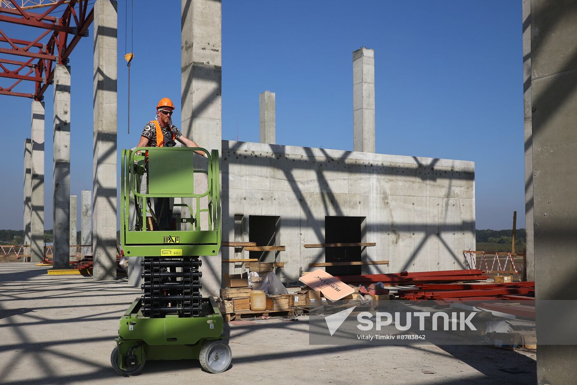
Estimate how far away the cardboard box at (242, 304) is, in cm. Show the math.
Opposite edges: (232, 303), (250, 303)
Actual size ~ 34.6 cm
Size in pixels = 250 - 232 = 18 px
Focal length ~ 510 px
Distance from the camera = focal length * actual size / size in pixels = 510 * 34.6 / 18 = 980.3 cm
